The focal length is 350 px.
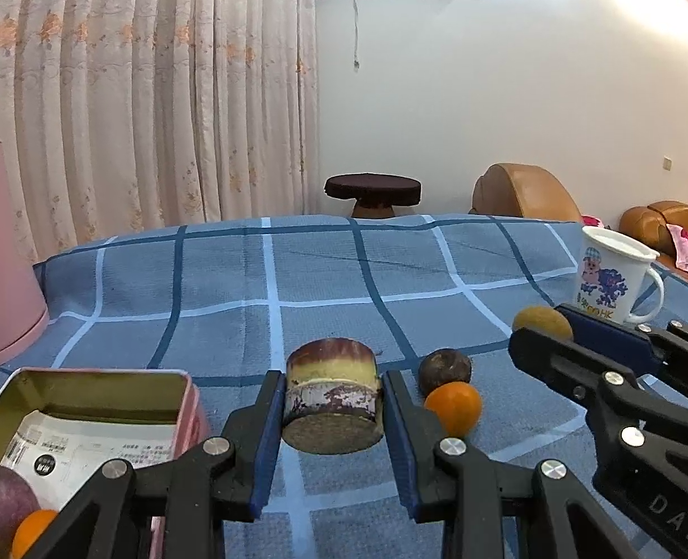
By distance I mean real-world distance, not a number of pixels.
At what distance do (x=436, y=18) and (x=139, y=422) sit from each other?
2.787 metres

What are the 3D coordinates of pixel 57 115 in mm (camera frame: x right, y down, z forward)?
(-821, -490, 655)

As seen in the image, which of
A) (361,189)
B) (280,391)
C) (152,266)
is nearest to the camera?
(280,391)

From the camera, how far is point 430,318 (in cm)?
32.5

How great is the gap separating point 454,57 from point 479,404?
2611 mm

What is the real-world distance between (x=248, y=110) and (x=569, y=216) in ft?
5.386

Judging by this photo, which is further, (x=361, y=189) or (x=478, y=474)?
(x=361, y=189)

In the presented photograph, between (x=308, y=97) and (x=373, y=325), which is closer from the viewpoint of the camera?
(x=373, y=325)

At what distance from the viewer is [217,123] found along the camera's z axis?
1.404 metres

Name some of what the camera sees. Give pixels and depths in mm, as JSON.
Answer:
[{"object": "open pink tin", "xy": [102, 383], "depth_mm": 172}, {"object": "loose orange", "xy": [453, 408], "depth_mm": 188}, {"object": "dark purple round fruit", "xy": [445, 369], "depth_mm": 225}, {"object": "blue checked cloth", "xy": [226, 287], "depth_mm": 351}]

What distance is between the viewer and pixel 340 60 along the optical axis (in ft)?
7.360

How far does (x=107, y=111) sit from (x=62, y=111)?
192 millimetres

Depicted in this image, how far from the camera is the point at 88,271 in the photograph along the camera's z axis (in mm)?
332

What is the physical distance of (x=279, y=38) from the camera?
68.82 inches

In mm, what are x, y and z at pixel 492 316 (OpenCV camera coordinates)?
(151, 36, 328)

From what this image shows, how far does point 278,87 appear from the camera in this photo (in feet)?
6.227

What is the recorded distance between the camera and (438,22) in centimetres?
194.1

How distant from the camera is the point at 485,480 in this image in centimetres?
6.3
